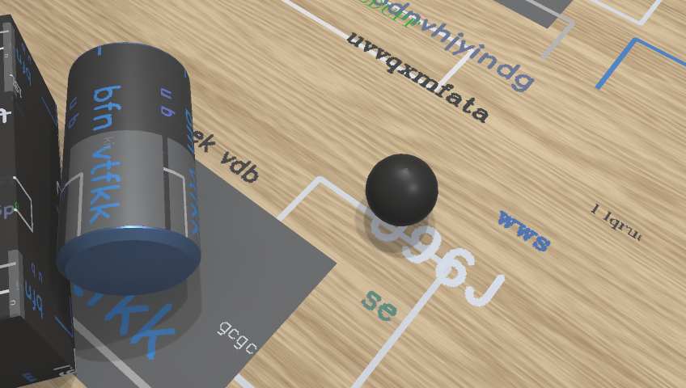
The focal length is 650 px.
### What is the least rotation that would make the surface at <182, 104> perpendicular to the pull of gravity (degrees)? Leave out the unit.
66

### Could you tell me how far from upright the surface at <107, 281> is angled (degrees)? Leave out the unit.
0

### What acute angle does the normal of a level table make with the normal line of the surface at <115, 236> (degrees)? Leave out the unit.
46

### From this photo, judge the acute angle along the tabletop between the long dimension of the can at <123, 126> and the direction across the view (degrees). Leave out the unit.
80

